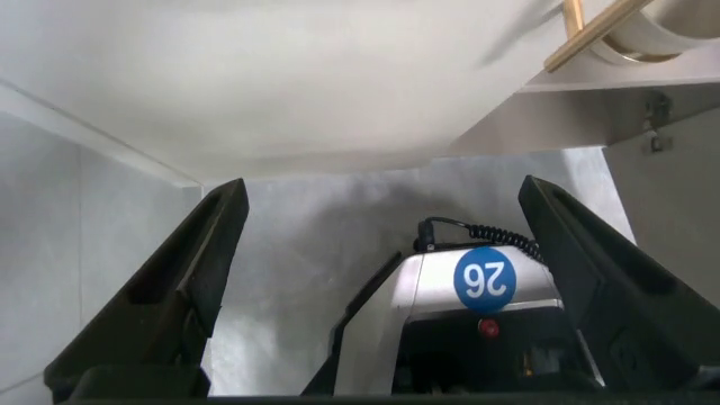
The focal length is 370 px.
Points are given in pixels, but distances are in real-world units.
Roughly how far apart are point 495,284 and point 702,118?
0.404 metres

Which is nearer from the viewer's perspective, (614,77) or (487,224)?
(614,77)

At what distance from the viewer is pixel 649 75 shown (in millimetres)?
419

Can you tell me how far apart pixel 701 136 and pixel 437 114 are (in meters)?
0.448

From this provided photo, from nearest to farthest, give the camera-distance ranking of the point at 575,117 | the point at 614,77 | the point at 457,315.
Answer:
the point at 614,77 < the point at 457,315 < the point at 575,117

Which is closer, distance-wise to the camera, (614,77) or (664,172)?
(614,77)

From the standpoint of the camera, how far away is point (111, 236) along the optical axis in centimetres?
41.9

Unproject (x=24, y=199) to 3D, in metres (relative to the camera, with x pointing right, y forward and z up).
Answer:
(-0.276, 0.300, 0.010)

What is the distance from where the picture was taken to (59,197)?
340 millimetres

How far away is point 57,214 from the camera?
0.337 meters

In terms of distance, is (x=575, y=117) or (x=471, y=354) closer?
(x=471, y=354)

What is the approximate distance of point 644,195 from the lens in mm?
666

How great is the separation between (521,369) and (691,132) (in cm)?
45.7

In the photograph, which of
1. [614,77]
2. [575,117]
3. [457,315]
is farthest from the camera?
[575,117]

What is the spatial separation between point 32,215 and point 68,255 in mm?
55

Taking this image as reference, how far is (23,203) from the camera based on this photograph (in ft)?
0.978

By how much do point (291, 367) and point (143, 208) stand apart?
43.2 centimetres

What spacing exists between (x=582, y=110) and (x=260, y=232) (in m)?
0.689

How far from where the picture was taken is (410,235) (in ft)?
2.579

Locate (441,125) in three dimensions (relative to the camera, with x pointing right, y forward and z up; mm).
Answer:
(112, 477, 113)

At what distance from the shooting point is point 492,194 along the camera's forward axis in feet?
2.679

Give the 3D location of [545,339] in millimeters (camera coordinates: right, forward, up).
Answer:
(284, 544, -193)

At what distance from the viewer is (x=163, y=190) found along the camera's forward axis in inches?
22.04
